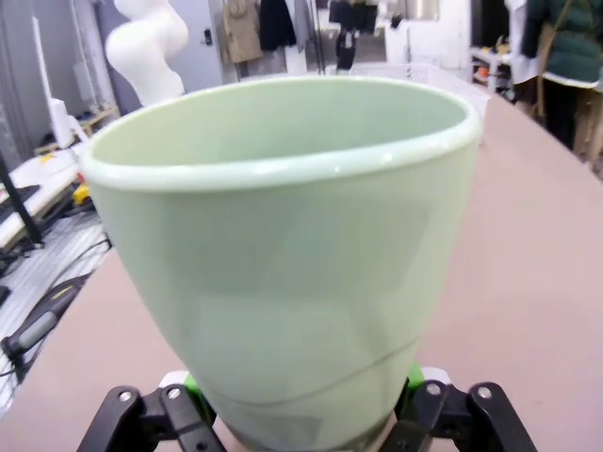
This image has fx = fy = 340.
[request] From this vantage point, how far off is the surface at (562, 421)? Give it in cm. No need to be exact. Say it as you would aloud.
[reply] Fourteen centimetres
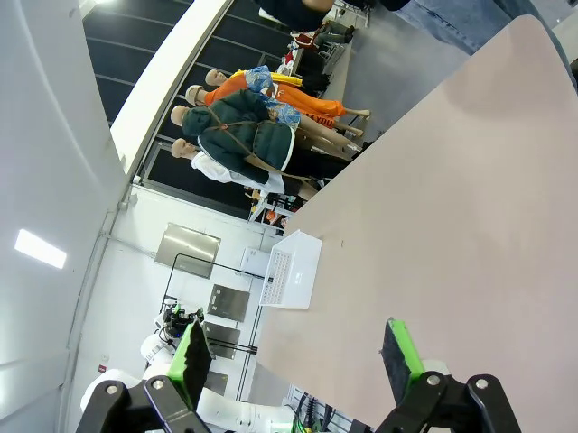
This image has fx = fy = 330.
[request] From this vantage point, how far off is the surface at (223, 28)? Give it in cm. No need to be exact. Say it as you would aloud.
[reply] Four hundred ninety-nine centimetres
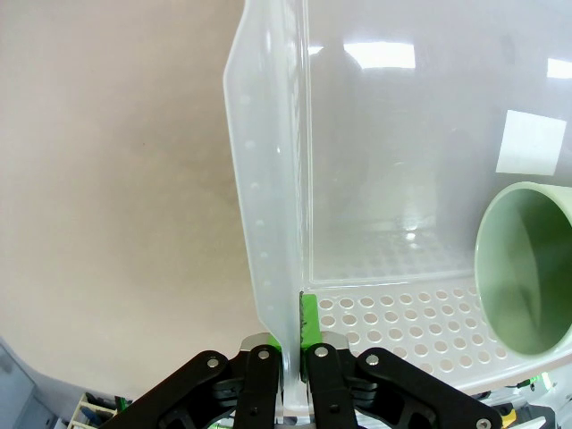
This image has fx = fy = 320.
[request] From this vantage point, how far off is the white perforated plastic basket at (268, 223)? Give it in cm. No need to be exact. Say it as you would aloud.
[reply] Nine centimetres
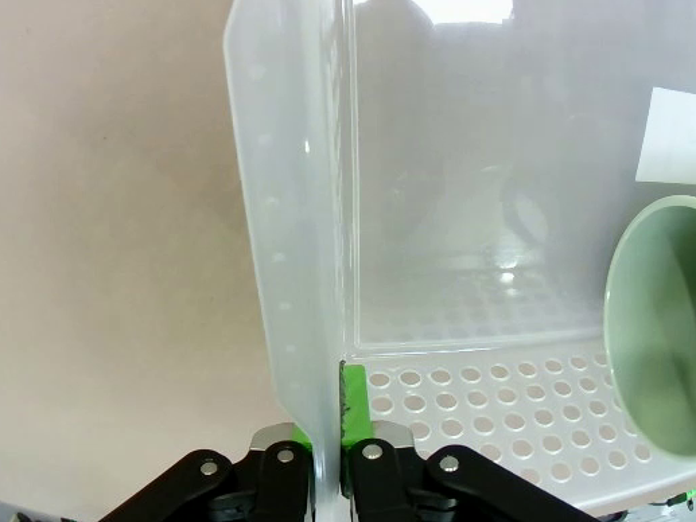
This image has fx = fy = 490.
[request] From this vantage point, how far off is the surface at (158, 517)? Give it in cm. No need to be exact. Say it as you would aloud.
[reply] Eight centimetres
